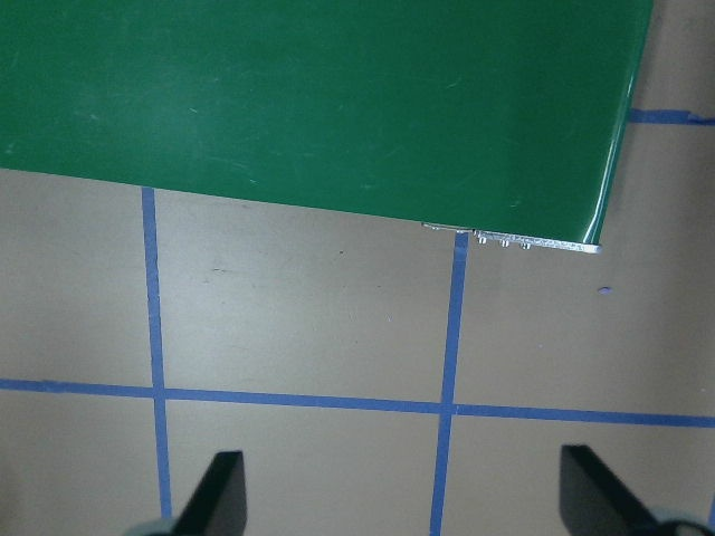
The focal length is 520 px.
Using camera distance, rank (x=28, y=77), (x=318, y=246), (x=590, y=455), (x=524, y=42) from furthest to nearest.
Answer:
(x=318, y=246), (x=28, y=77), (x=524, y=42), (x=590, y=455)

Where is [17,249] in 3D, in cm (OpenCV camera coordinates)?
(-28.2, -1.2, 41.8)

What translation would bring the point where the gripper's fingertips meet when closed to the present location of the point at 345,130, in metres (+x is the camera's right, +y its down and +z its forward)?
(-0.022, -0.143, 0.157)

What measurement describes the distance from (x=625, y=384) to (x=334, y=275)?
25.6cm

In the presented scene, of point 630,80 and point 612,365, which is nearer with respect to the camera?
point 630,80

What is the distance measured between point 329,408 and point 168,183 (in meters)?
0.229

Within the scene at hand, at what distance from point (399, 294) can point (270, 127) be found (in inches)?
6.60

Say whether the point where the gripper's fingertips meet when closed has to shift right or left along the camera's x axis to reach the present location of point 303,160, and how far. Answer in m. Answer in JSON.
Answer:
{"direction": "left", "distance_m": 0.049}

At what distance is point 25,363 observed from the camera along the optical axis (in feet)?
1.455

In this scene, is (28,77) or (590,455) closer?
(590,455)

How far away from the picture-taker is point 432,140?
0.315m

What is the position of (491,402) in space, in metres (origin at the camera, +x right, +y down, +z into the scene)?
(0.106, 0.116, 0.434)

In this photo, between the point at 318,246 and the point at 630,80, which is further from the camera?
the point at 318,246

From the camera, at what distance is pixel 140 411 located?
45.0cm

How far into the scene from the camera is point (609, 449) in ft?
1.444

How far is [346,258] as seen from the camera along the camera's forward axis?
40.9cm

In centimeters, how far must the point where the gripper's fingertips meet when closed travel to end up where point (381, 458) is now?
31.1

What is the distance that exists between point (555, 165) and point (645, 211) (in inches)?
4.85

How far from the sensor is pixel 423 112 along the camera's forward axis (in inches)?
12.28

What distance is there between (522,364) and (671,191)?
0.174 meters

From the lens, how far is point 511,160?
0.315 meters

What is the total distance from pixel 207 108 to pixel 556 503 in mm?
429

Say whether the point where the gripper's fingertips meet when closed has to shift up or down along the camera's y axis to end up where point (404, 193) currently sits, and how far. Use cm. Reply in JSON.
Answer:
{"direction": "up", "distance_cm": 10.4}

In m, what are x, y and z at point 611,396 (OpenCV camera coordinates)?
(0.205, 0.110, 0.428)

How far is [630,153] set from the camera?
0.379m

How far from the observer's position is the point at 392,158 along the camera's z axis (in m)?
0.318

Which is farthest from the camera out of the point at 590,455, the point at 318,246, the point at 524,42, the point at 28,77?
the point at 318,246
